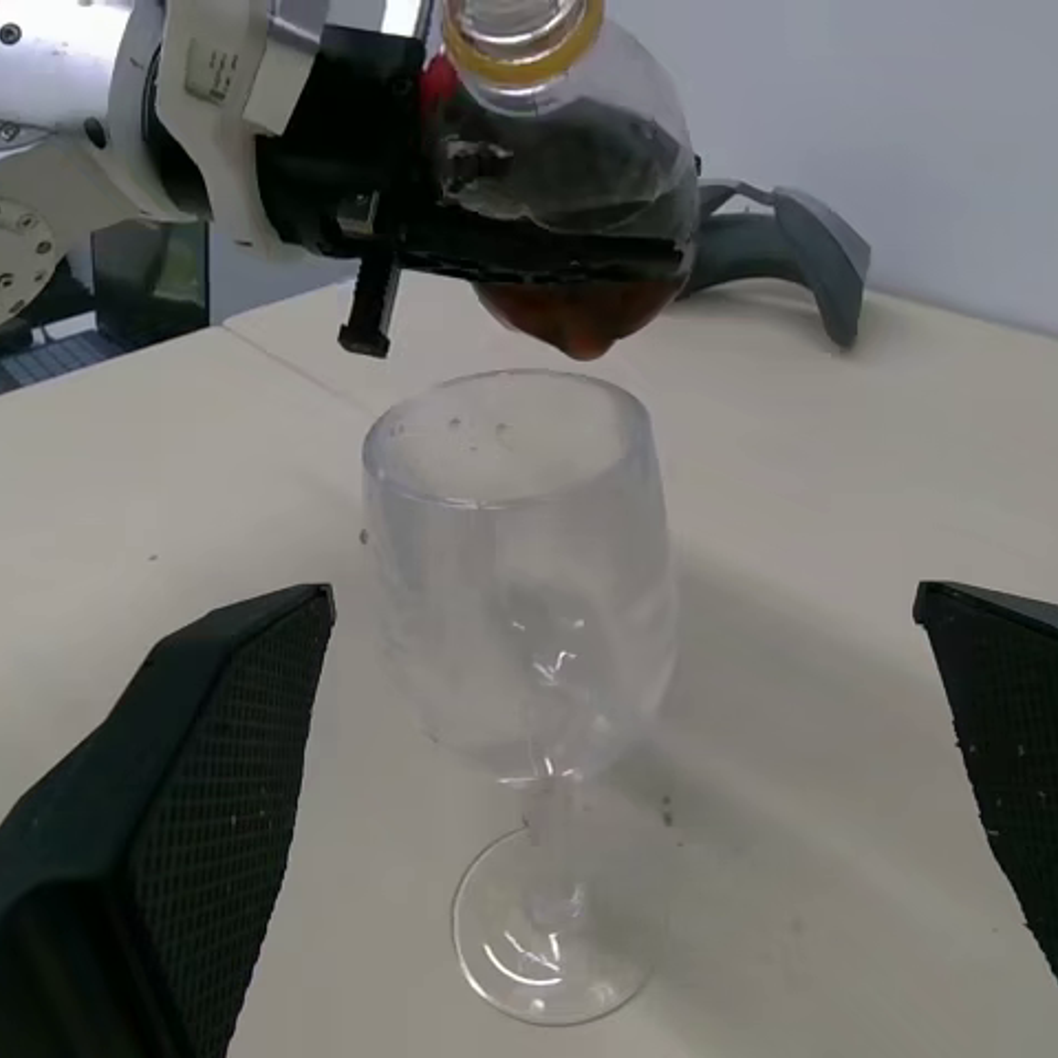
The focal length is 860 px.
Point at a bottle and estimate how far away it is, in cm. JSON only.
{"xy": [556, 122], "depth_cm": 18.0}
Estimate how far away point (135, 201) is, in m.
0.23
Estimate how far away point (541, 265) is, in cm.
21.8
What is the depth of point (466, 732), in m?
0.18
